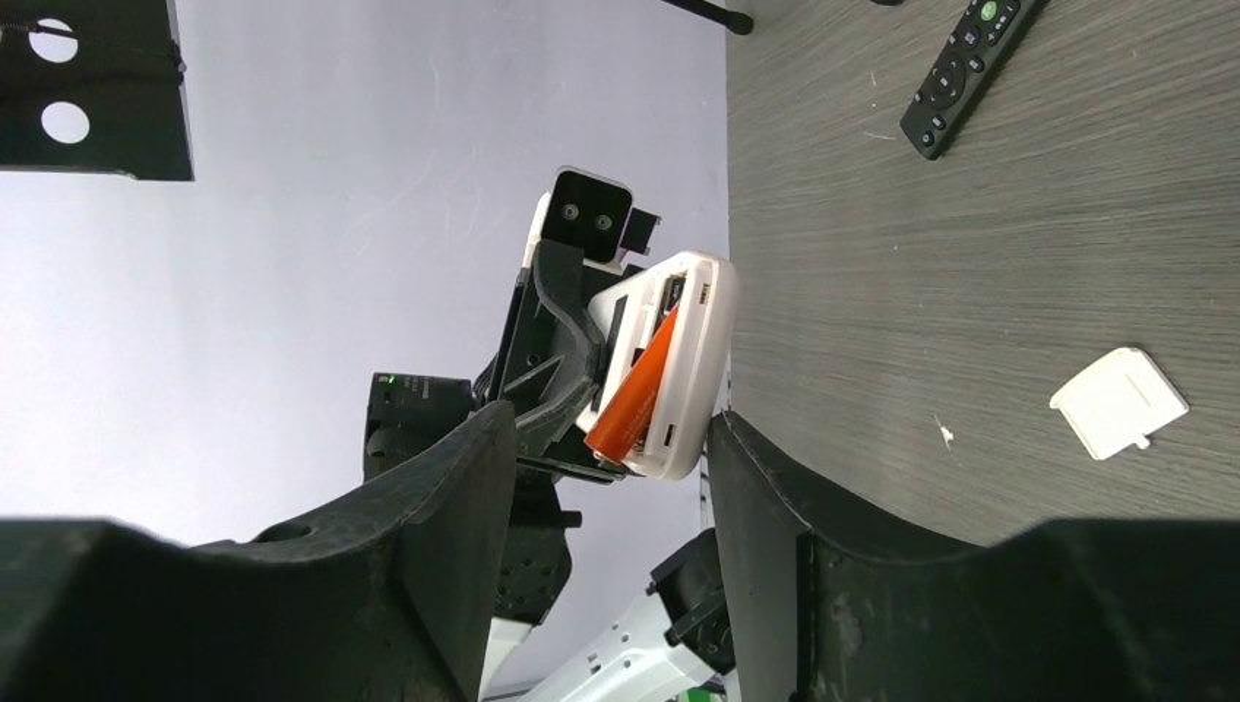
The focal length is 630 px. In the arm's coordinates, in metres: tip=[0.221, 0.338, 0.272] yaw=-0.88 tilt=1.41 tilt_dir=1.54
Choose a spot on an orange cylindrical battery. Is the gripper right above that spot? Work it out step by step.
Orange cylindrical battery: pixel (638, 392)
Where the gripper would land: (610, 424)
Gap right in the picture ≈ 0.003 m
Gap up in the picture ≈ 0.008 m
Picture right, in the arm's axes = (cos(yaw), sin(yaw)) = (cos(-0.88), sin(-0.88)) = (0.637, -0.771)
Picture up, in the arm's axes = (-sin(yaw), cos(yaw)) = (0.771, 0.637)
Move = gap right × picture right + gap up × picture up = 0.003 × (0.637, -0.771) + 0.008 × (0.771, 0.637) = (0.008, 0.003) m
New position = tip + move = (0.221, 0.338) + (0.008, 0.003) = (0.229, 0.341) m
Length of the move = √(0.008² + 0.003²) = 0.009 m
Lined up (within 0.02 m)? 0.009 < 0.02, so yes
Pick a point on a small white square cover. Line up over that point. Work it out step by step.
Small white square cover: pixel (1120, 399)
Where the gripper would land: (610, 424)
Gap right in the picture ≈ -0.078 m (measured in the arm's xy plane; from this camera angle, the point appears right of the landing spot)
Gap up in the picture ≈ -0.025 m (measured in the arm's xy plane; from this camera angle, the point appears above the landing spot)
Picture right, in the arm's axes = (cos(yaw), sin(yaw)) = (cos(-0.88), sin(-0.88)) = (0.637, -0.771)
Picture up, in the arm's axes = (-sin(yaw), cos(yaw)) = (0.771, 0.637)
Move = gap right × picture right + gap up × picture up = -0.078 × (0.637, -0.771) + (-0.025) × (0.771, 0.637) = (-0.069, 0.044) m
New position = tip + move = (0.221, 0.338) + (-0.069, 0.044) = (0.152, 0.382) m
Length of the move = √((-0.069)² + 0.044²) = 0.082 m
Lined up to begin with (within 0.02 m)? 0.082 ≥ 0.02, so no
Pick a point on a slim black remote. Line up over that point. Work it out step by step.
Slim black remote: pixel (974, 72)
Where the gripper would land: (610, 424)
Gap right in the picture ≈ -0.166 m (measured in the arm's xy plane; from this camera angle, the point appears right of the landing spot)
Gap up in the picture ≈ 0.135 m
Picture right, in the arm's axes = (cos(yaw), sin(yaw)) = (cos(-0.88), sin(-0.88)) = (0.637, -0.771)
Picture up, in the arm's axes = (-sin(yaw), cos(yaw)) = (0.771, 0.637)
Move = gap right × picture right + gap up × picture up = -0.166 × (0.637, -0.771) + 0.135 × (0.771, 0.637) = (-0.002, 0.214) m
New position = tip + move = (0.221, 0.338) + (-0.002, 0.214) = (0.219, 0.552) m
Length of the move = √((-0.002)² + 0.214²) = 0.214 m
Lined up to begin with (within 0.02 m)? 0.214 ≥ 0.02, so no
